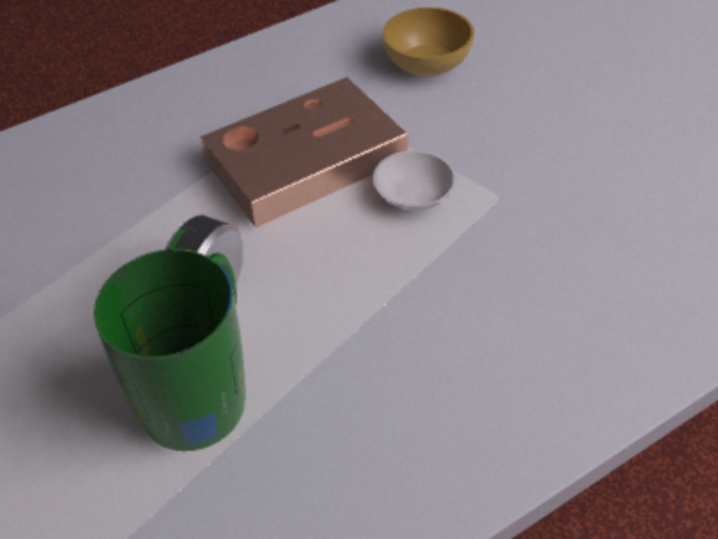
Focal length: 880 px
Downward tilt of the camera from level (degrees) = 49
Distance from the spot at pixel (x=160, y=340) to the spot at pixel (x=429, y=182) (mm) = 304
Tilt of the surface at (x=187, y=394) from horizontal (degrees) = 88
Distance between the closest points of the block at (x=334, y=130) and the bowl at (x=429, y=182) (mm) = 7
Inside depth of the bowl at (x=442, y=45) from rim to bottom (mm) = 37
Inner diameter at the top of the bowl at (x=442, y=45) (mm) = 92
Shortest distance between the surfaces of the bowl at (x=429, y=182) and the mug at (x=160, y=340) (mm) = 181
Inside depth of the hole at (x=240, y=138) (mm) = 17
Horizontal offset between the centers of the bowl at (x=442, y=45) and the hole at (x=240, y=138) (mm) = 248
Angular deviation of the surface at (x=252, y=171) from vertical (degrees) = 90
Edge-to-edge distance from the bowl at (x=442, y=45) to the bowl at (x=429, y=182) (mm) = 123
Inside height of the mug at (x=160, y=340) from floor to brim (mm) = 124
